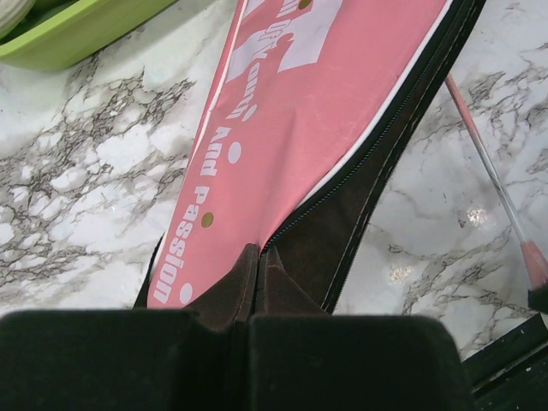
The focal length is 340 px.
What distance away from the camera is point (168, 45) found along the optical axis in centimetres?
34.9

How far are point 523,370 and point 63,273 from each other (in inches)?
18.27

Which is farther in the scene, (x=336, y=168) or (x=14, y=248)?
(x=14, y=248)

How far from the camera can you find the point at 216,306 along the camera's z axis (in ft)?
0.265

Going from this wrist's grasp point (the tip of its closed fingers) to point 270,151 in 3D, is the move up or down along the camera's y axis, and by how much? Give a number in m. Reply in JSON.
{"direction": "up", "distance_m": 0.050}

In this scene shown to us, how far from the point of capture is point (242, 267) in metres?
0.112

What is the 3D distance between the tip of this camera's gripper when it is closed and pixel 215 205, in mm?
62

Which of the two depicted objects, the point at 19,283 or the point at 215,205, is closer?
the point at 215,205

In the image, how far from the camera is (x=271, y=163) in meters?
0.175

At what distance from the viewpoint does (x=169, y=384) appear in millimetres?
33

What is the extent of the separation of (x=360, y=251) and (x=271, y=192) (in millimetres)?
189

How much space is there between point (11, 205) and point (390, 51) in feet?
1.290

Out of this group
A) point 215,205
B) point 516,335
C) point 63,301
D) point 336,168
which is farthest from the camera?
point 63,301

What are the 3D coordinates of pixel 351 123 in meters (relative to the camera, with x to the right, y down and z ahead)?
(0.035, -0.040, 0.157)

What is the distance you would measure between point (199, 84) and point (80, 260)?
220 mm

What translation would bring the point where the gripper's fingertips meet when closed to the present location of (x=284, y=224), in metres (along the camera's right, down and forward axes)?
(0.010, -0.012, -0.003)

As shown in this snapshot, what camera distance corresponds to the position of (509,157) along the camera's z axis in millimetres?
321

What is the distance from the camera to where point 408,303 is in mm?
321

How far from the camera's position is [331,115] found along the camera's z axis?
0.539 feet

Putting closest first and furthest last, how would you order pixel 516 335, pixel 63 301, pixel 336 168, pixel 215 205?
pixel 336 168
pixel 215 205
pixel 516 335
pixel 63 301

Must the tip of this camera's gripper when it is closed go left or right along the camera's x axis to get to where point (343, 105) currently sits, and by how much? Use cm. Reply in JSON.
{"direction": "right", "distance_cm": 3.9}

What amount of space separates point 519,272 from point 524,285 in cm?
1.3

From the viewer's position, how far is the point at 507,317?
31.5cm

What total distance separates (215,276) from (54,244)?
0.260 meters

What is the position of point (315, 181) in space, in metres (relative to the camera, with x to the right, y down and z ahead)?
(0.017, -0.013, 0.149)

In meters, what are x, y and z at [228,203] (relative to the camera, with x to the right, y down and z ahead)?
(-0.027, -0.004, 0.191)

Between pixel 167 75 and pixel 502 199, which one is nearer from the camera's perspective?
pixel 502 199
